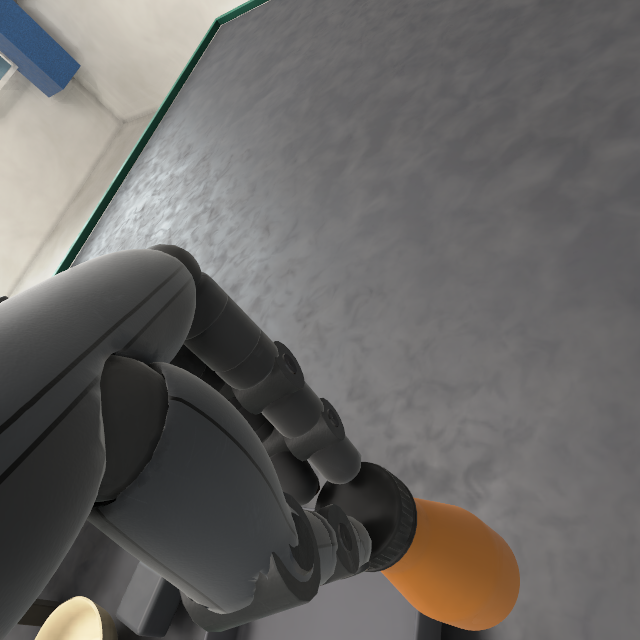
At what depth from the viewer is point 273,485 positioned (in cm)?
10.0

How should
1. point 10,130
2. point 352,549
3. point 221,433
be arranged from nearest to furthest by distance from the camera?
point 221,433 → point 352,549 → point 10,130

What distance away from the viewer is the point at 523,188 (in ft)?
1.937

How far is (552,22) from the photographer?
71.0 centimetres

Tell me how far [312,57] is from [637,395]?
0.953m

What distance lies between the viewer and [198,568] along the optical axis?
91 millimetres

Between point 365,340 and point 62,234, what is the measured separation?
418.7 centimetres

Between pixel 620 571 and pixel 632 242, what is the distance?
0.956 feet

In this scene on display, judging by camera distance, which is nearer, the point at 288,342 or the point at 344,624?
the point at 344,624

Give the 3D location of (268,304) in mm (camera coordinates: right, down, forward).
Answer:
(-75, -23, 744)

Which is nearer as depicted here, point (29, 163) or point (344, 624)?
point (344, 624)

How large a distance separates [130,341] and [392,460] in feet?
1.480

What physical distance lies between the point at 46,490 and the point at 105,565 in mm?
708

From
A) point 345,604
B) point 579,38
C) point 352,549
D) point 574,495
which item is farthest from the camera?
point 579,38

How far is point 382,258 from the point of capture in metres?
0.661

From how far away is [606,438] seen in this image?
16.26 inches

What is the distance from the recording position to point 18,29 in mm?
3738

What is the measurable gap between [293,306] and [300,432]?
55.3 centimetres

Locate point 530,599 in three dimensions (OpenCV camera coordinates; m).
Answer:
(0.159, 0.211, 0.387)

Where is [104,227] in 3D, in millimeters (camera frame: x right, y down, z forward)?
(-530, -228, 1258)

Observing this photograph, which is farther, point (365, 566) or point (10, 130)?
point (10, 130)

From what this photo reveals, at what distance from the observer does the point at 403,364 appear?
55.9 cm

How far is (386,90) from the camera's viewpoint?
33.83 inches
